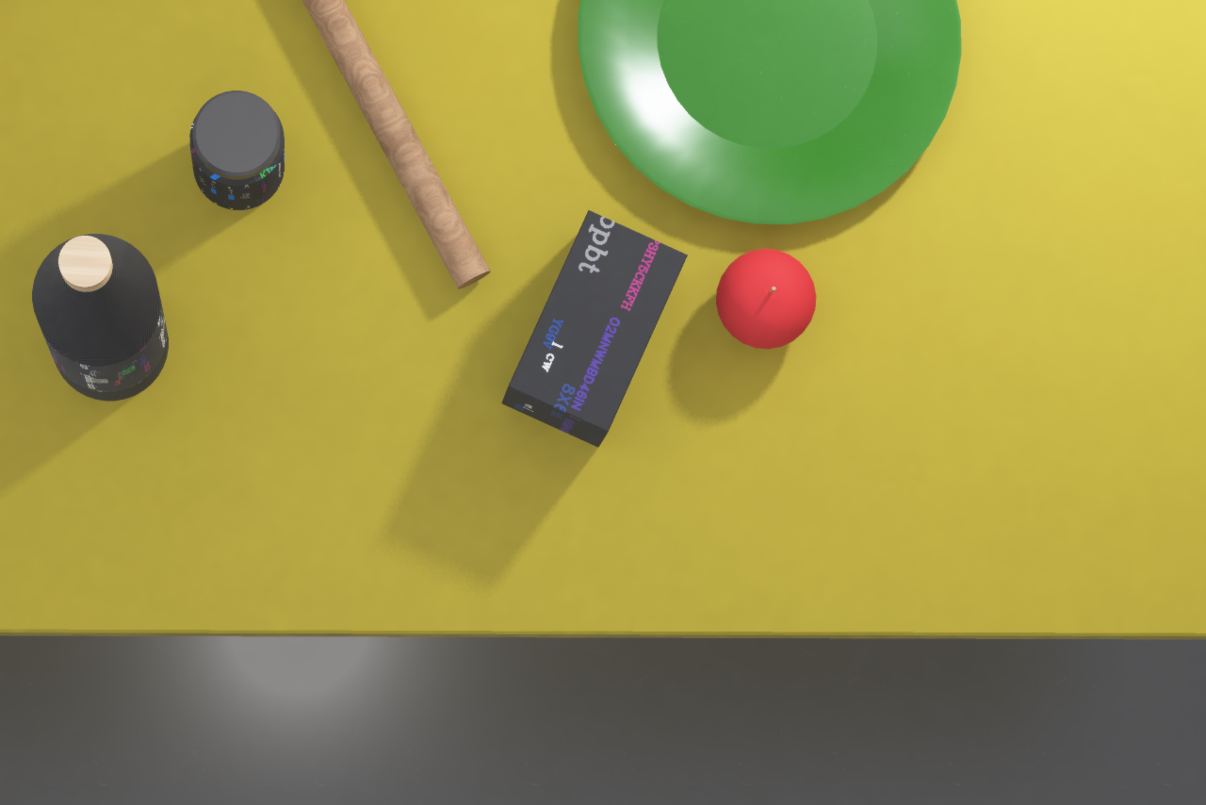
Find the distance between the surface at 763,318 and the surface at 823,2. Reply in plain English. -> roughly 0.24 metres
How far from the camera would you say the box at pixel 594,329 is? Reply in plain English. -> Depth: 2.39 metres.
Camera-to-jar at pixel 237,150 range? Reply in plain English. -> The depth is 2.35 metres.
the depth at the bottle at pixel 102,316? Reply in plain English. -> I'd say 2.21 metres.
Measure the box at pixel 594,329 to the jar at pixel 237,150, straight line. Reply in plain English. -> They're about 0.25 metres apart.
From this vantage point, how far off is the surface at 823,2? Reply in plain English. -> That's 2.51 metres.
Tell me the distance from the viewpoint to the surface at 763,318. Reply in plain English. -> Depth: 2.42 metres.
